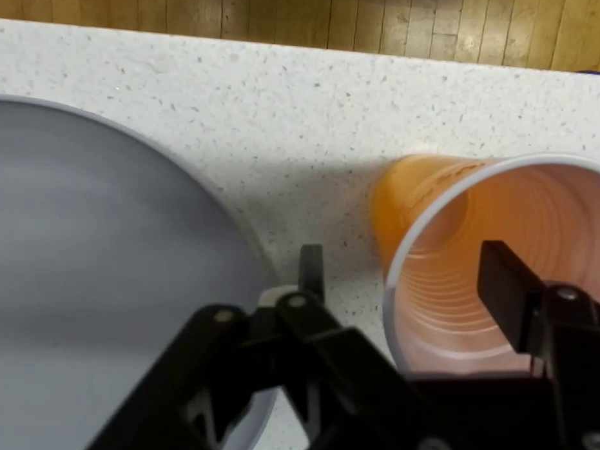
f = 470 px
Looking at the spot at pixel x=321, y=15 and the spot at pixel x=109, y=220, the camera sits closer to the spot at pixel x=109, y=220.
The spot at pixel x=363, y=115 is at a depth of 241 mm.
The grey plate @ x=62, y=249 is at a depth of 252 mm.
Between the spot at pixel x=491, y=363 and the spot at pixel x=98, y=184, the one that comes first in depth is the spot at pixel x=491, y=363.
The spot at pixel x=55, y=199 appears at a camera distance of 243 mm.
